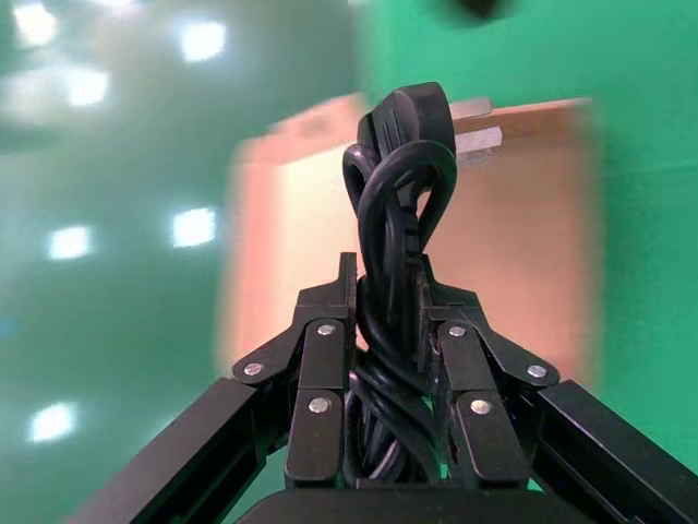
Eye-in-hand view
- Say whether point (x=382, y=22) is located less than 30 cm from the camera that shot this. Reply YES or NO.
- NO
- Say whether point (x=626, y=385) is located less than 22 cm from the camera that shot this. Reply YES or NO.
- NO
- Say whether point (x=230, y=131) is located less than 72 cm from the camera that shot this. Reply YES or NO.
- YES
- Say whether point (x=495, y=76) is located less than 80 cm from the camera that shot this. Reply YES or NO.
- YES
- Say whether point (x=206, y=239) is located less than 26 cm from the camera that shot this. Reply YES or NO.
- NO
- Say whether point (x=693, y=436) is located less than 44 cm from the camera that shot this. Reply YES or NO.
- YES
